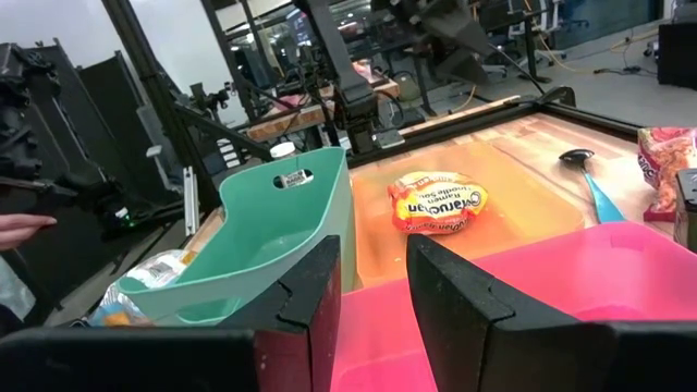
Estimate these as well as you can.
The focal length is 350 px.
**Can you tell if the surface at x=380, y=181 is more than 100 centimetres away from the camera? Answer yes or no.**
no

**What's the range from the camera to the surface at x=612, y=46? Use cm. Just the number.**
409.3

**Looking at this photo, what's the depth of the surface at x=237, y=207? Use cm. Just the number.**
48.1

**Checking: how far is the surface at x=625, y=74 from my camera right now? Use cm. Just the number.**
340.3

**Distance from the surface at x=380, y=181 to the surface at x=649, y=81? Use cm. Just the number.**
364.2

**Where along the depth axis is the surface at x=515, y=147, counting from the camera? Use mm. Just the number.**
614

